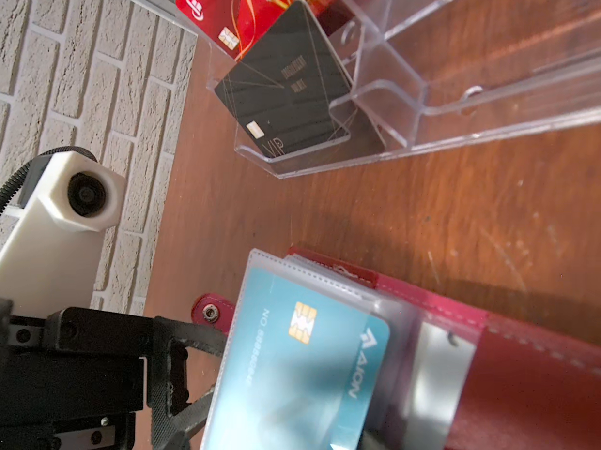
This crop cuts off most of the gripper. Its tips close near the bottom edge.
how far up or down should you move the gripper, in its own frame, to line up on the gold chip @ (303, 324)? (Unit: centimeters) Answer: Go 2.4 cm up.
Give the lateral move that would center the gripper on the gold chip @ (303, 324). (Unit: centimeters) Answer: About 1.1 cm right, I think.
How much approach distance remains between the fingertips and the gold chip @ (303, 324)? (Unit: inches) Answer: Around 0.9 in to go.
